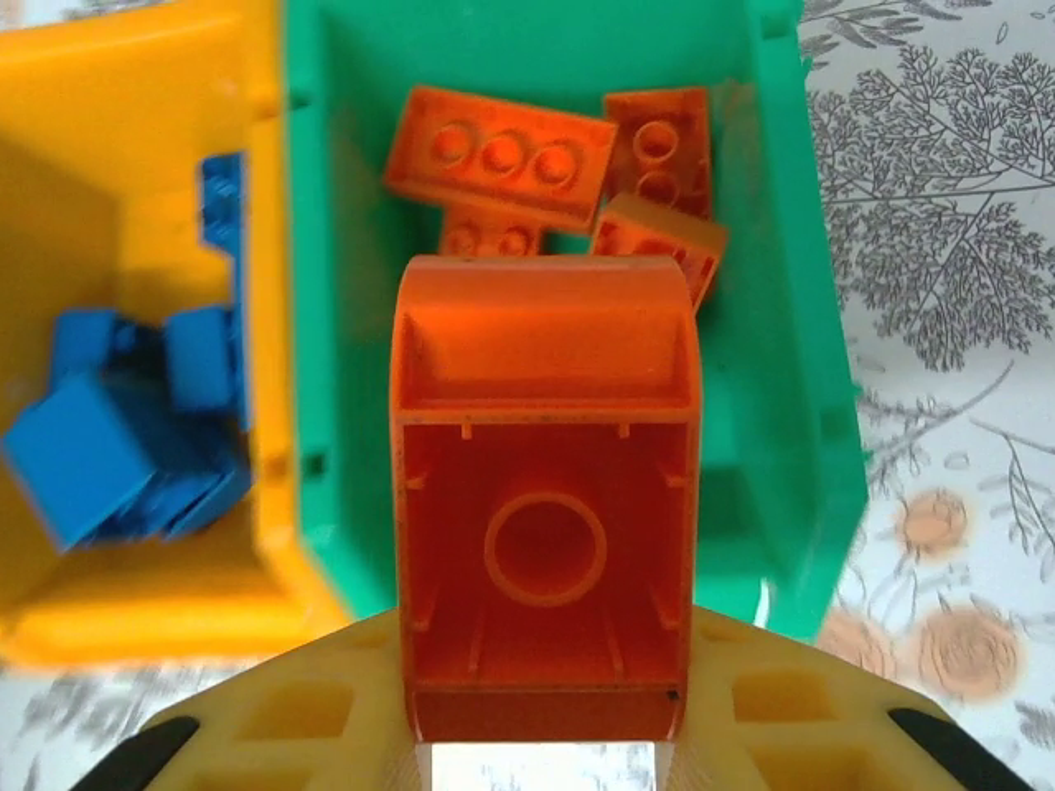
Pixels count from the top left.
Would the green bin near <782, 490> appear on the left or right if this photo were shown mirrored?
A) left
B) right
A) left
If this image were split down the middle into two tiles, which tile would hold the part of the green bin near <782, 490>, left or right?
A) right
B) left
A) right
